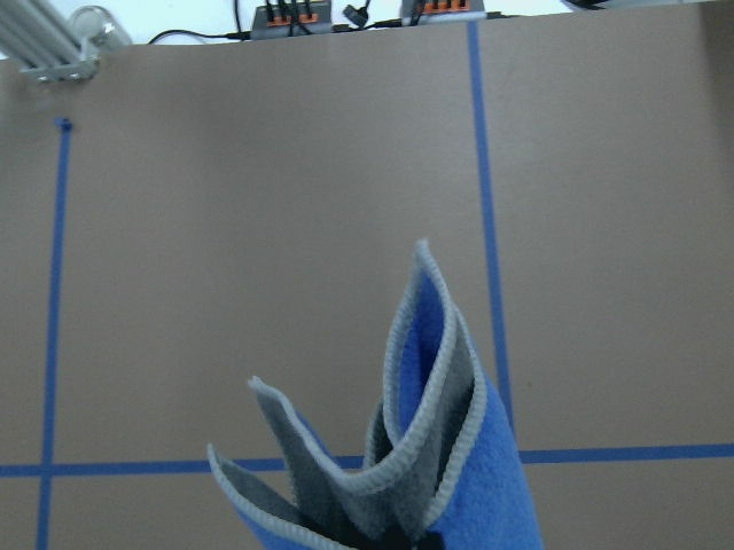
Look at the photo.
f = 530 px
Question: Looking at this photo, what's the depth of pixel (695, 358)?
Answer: ~43.1 centimeters

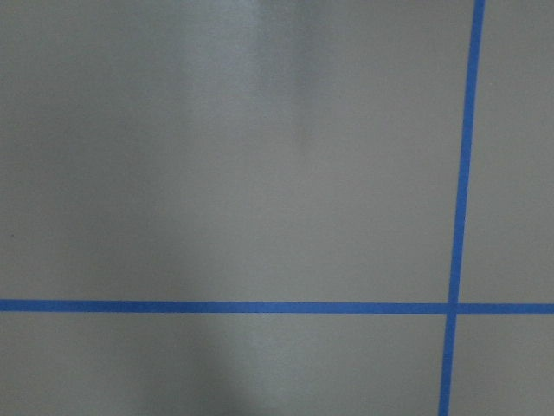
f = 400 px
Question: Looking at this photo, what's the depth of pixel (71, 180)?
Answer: ~32.4 centimeters

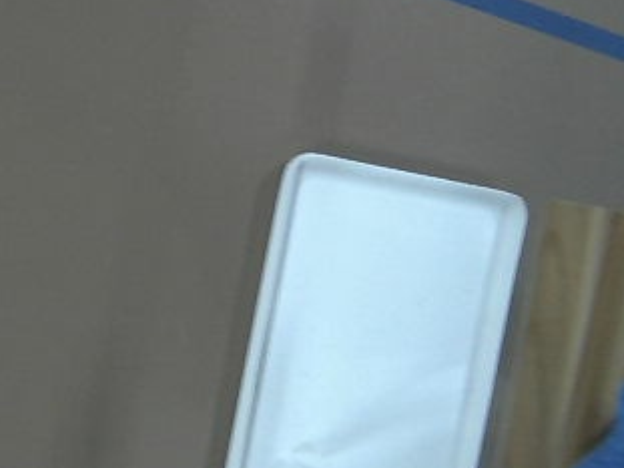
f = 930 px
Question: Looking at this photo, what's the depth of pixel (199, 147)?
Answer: ~34.9 centimeters

